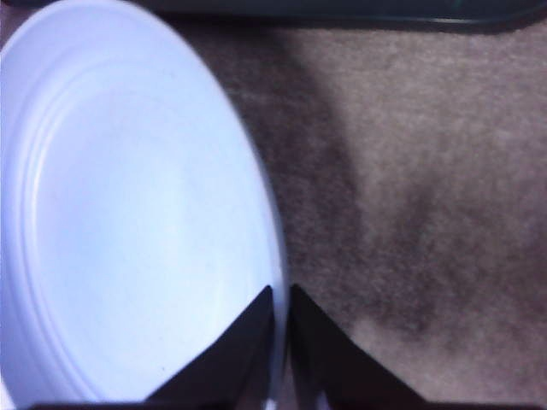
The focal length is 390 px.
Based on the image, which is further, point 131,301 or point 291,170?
point 131,301

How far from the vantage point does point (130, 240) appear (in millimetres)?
164

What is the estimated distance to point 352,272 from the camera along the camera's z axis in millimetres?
123

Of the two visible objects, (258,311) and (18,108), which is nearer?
(258,311)

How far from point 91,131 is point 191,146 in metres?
0.06

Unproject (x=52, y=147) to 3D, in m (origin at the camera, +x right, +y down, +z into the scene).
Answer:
(-0.108, -0.027, 0.183)

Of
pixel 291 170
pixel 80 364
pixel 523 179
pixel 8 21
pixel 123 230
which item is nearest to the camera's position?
pixel 523 179

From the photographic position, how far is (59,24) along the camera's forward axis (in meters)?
0.15

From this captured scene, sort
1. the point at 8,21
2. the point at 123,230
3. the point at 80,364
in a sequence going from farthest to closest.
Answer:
the point at 8,21
the point at 80,364
the point at 123,230

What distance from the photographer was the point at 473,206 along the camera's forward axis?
0.10 meters

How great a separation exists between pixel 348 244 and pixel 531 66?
68mm

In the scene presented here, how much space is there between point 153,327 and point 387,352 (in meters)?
0.10

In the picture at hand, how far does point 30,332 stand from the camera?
0.645 ft

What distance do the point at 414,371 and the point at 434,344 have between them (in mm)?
11

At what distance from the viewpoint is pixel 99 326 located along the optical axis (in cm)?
18.2

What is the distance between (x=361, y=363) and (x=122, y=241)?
124 mm

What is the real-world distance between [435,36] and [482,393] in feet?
0.32

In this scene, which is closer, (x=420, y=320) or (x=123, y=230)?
(x=420, y=320)

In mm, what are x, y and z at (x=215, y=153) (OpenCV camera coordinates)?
(-23, -18, 135)

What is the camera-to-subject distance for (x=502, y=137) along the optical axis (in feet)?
0.33

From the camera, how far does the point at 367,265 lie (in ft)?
0.40

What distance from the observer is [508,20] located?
9.4 centimetres

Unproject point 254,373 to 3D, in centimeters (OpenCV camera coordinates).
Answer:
(-0.5, 3.3, 7.5)
